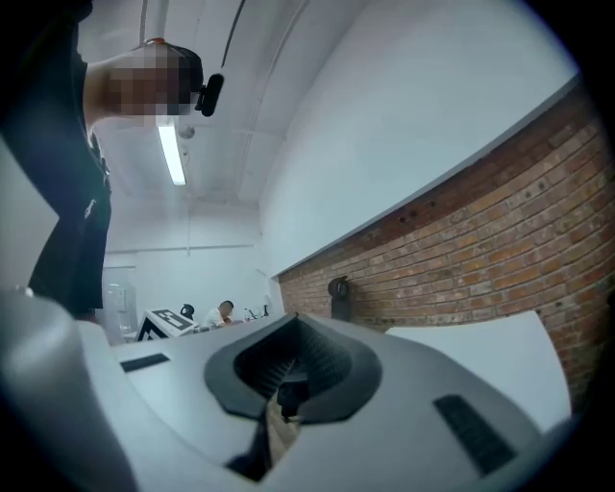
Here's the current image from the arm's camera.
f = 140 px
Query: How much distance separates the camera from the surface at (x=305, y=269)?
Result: 1.79 metres
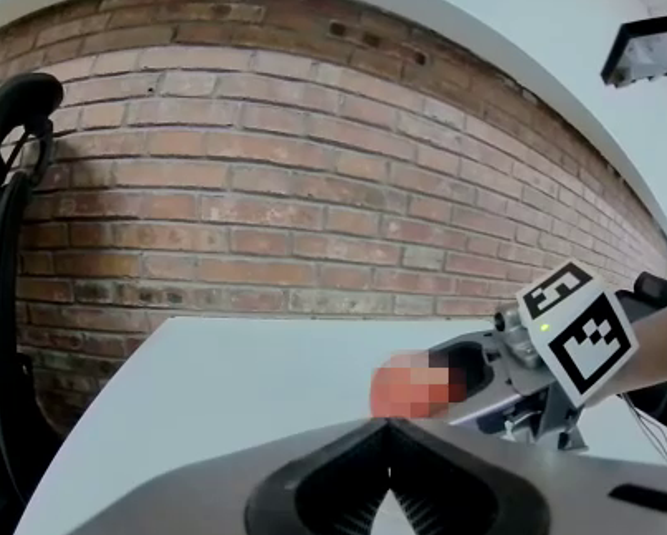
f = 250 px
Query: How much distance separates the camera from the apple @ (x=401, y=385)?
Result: 0.17 metres
